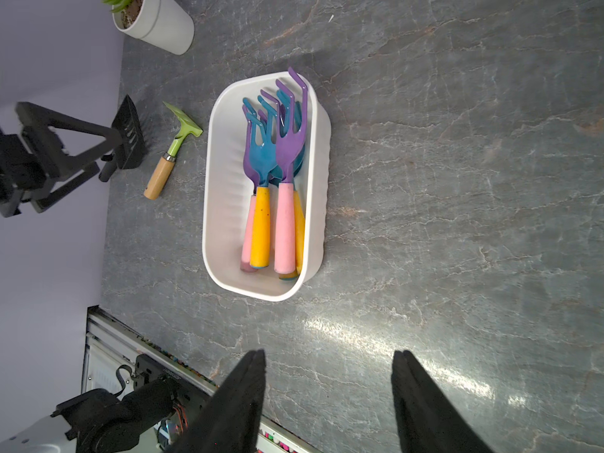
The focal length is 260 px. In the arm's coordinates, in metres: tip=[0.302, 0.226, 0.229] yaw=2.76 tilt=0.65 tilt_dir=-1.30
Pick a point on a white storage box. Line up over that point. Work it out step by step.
White storage box: pixel (228, 191)
Spot straight below the gripper: (408, 277)
Error right in the image: about -0.242 m
Error up in the image: about 0.101 m
Image right, in the arm's axes = (cos(yaw), sin(yaw)) = (cos(2.76), sin(2.76)) = (-0.928, 0.372)
Image up, in the arm's axes = (-sin(yaw), cos(yaw)) = (-0.372, -0.928)
Move = error right * image right + error up * image up = -0.242 * (-0.928, 0.372) + 0.101 * (-0.372, -0.928) = (0.187, -0.184) m
Target = tip + move = (0.302, 0.226) + (0.187, -0.184) = (0.489, 0.042) m
Distance to move = sqrt(0.187^2 + (-0.184)^2) = 0.262 m
Lined up before the move (within 0.02 m)? 0.262 >= 0.02, so no
